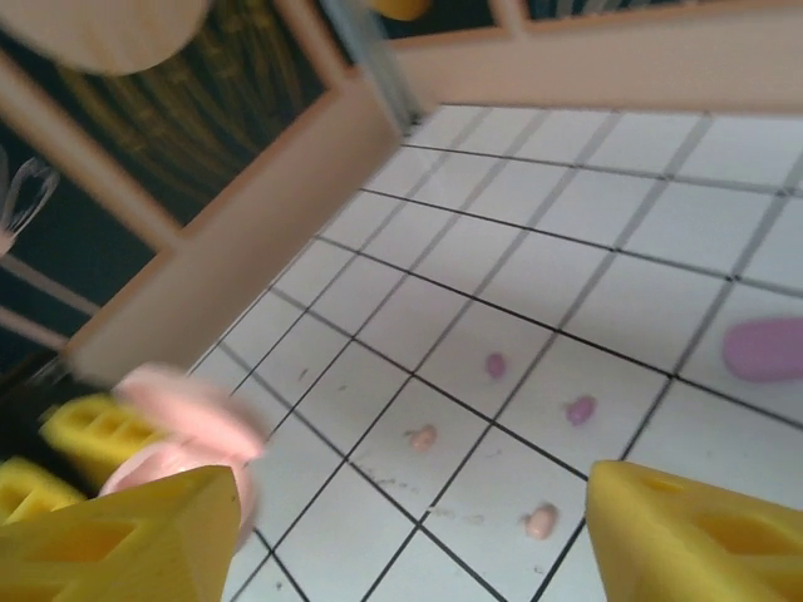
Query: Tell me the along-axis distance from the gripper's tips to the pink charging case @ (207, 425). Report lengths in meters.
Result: 0.067 m
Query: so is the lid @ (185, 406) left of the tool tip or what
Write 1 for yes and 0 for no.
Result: 1
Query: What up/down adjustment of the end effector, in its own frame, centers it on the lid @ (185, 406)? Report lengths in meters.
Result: 0.034 m down
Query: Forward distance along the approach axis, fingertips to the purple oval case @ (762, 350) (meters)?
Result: 0.212 m
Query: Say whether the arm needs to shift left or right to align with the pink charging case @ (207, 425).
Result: left
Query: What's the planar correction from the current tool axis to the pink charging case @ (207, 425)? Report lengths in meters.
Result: 0.070 m to the left and 0.042 m down
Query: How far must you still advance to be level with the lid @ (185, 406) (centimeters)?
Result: 6.8 cm
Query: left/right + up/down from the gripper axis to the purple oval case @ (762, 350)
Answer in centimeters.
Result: 23.7 cm to the right and 10.0 cm down
